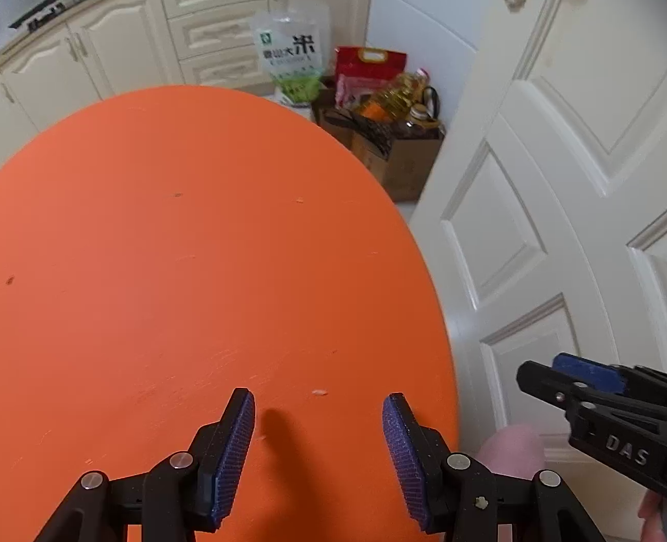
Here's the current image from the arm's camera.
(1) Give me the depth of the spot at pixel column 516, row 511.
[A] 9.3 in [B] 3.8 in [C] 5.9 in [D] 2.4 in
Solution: D
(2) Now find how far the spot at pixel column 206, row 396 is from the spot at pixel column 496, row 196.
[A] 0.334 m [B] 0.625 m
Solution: B
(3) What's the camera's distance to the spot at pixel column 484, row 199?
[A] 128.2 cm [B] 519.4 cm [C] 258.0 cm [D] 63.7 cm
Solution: D
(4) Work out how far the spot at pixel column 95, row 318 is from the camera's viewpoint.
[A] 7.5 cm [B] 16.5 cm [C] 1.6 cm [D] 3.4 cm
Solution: B
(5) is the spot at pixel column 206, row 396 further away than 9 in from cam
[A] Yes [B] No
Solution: B
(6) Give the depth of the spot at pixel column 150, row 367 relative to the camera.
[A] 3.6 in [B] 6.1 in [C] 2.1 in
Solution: B
